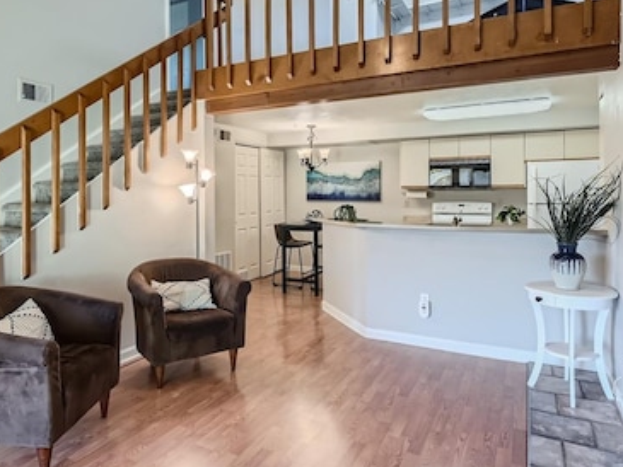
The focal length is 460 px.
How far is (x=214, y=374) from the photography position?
11.6 feet

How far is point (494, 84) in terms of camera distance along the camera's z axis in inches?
137

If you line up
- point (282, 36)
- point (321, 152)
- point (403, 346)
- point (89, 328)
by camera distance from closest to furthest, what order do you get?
point (89, 328) → point (403, 346) → point (282, 36) → point (321, 152)

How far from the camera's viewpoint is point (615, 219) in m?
3.08

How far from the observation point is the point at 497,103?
175 inches

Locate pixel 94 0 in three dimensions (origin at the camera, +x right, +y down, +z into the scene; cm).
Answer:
(-222, -238, 432)

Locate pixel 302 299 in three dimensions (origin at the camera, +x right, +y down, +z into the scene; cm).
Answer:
(-13, 78, 582)

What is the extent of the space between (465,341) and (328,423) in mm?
1657

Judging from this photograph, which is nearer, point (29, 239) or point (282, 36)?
point (29, 239)

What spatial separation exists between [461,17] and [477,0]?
3709 mm

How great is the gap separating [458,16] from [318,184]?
10.3ft

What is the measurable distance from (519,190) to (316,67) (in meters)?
3.64

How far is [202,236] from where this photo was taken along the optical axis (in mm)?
4441

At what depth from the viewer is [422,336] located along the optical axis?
13.6 ft

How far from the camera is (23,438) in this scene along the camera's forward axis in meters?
2.23

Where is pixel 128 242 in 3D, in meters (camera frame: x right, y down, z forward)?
(-1.49, 0.06, 3.67)

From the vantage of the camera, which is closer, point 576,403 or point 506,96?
point 576,403

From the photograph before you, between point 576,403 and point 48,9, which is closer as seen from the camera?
point 576,403

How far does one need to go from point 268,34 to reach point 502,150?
3.40 m

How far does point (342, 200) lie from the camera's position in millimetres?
7108

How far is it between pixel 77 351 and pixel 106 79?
2085mm

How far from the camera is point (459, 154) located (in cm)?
595

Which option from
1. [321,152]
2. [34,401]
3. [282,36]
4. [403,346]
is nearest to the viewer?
[34,401]
